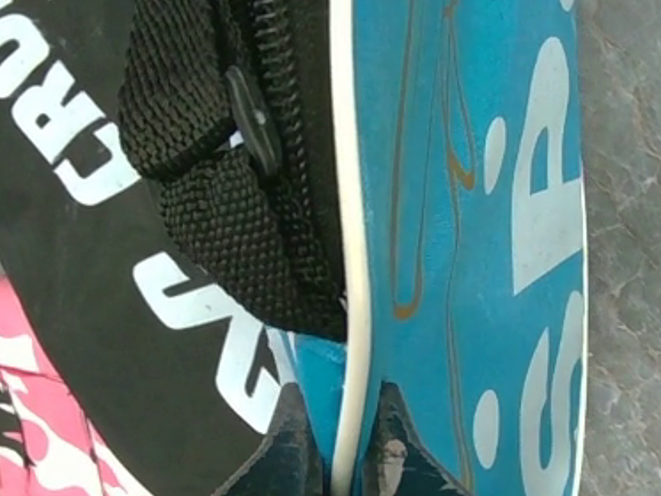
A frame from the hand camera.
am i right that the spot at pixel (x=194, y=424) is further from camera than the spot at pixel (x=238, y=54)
Yes
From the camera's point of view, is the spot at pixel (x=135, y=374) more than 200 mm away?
Yes
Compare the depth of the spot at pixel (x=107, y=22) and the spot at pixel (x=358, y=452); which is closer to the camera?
spot at pixel (x=358, y=452)
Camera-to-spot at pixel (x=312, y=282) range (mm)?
128
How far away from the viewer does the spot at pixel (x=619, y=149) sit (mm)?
315
